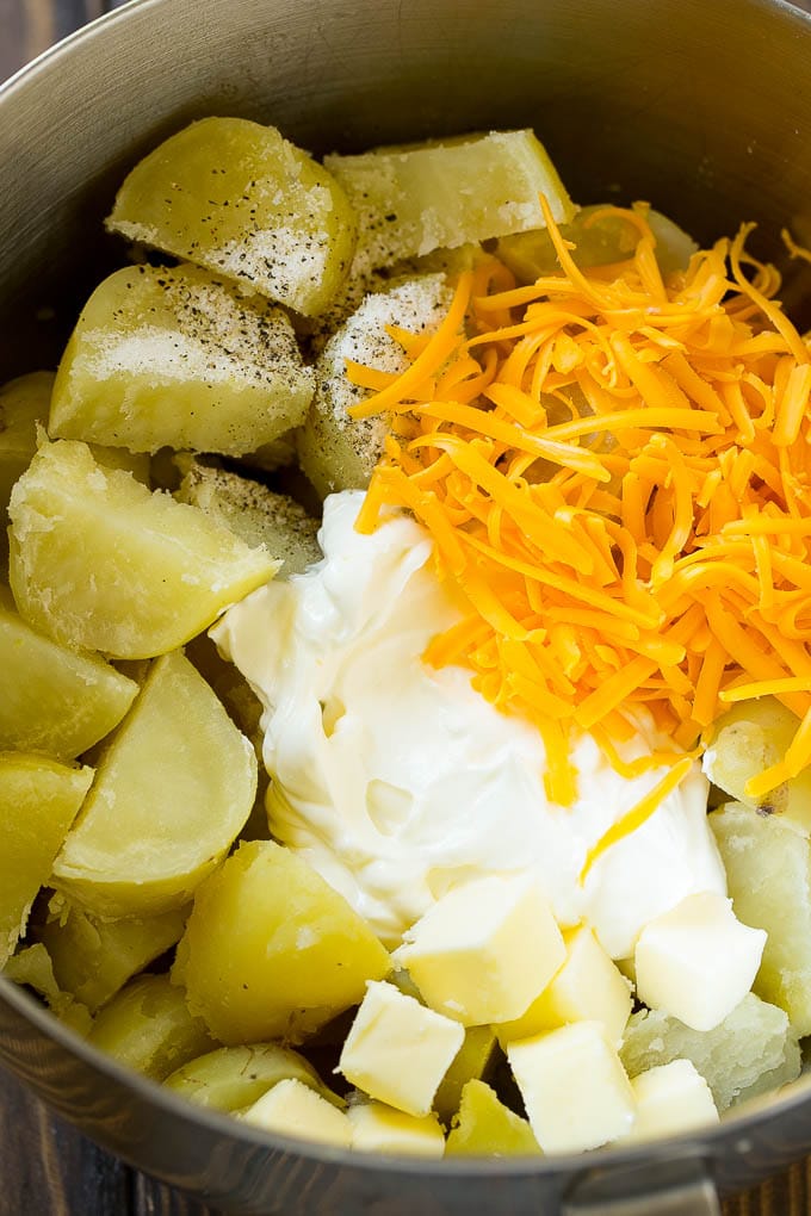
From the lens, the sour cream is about 36.2 cm away.
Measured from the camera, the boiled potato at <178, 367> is 36.2 cm away.
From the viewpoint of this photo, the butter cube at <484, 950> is 32.8 cm away.
